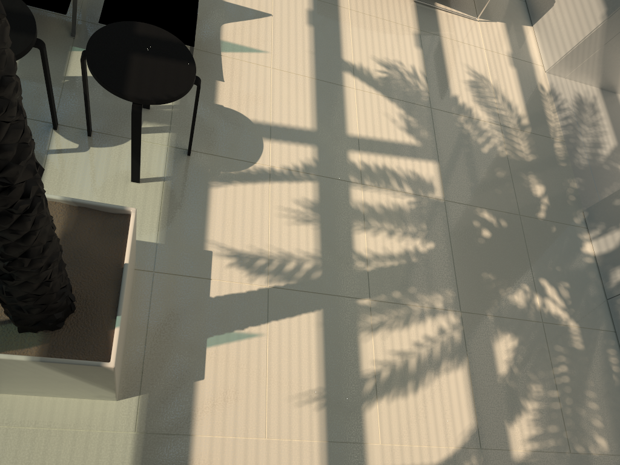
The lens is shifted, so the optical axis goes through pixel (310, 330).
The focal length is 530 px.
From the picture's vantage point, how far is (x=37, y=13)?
4264 mm

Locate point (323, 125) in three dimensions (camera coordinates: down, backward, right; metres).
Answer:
(-1.85, -4.75, 0.12)

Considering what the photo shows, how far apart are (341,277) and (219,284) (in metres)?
0.97

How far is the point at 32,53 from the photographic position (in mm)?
4102

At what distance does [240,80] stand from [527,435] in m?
3.84

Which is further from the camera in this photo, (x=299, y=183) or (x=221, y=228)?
(x=299, y=183)

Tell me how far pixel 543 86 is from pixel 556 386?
146 inches

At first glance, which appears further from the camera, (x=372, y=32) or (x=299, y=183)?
(x=372, y=32)

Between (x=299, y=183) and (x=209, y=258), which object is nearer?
(x=209, y=258)

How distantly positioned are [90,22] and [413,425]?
4.19m

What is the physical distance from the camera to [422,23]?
581cm

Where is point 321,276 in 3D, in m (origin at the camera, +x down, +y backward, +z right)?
(-0.42, -4.11, 0.09)

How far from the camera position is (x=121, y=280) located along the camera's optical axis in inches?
116

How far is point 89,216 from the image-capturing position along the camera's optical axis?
307 cm

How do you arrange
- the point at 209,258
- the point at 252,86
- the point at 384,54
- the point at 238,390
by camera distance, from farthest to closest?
the point at 384,54, the point at 252,86, the point at 209,258, the point at 238,390

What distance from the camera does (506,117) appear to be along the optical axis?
5.61m

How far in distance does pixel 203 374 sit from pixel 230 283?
73cm

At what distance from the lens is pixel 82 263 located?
2907 mm

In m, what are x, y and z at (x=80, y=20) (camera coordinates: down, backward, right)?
(-2.58, -4.38, -1.90)

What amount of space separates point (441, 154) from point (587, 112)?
2342mm

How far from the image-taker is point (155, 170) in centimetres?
402

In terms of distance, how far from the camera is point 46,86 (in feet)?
11.6

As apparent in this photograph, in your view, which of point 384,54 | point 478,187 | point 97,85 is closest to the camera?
point 97,85
